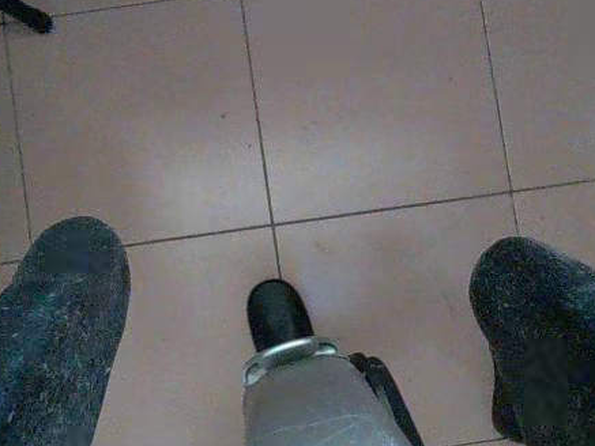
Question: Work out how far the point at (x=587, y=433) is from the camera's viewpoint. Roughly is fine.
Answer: Looking through the camera, the point at (x=587, y=433) is about 73 millimeters away.

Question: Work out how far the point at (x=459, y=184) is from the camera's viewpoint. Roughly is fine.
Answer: Looking through the camera, the point at (x=459, y=184) is about 674 millimeters away.

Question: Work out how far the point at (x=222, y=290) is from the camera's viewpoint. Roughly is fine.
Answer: Looking through the camera, the point at (x=222, y=290) is about 652 millimeters away.

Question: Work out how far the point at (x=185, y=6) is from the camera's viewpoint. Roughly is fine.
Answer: Looking through the camera, the point at (x=185, y=6) is about 664 millimeters away.

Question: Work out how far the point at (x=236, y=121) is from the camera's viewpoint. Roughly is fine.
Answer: Looking through the camera, the point at (x=236, y=121) is about 662 millimeters away.

